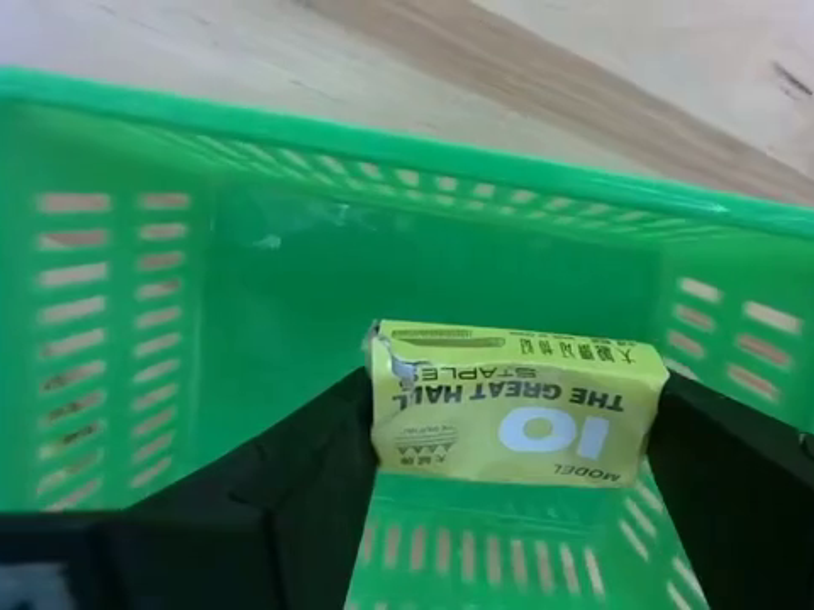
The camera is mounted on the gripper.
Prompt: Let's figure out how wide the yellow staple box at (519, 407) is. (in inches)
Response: 1.1

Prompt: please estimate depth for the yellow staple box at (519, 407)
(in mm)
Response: 92

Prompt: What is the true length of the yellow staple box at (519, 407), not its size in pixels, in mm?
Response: 48

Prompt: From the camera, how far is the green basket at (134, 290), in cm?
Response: 12.6

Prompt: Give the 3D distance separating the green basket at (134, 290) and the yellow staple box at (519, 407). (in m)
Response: 0.094

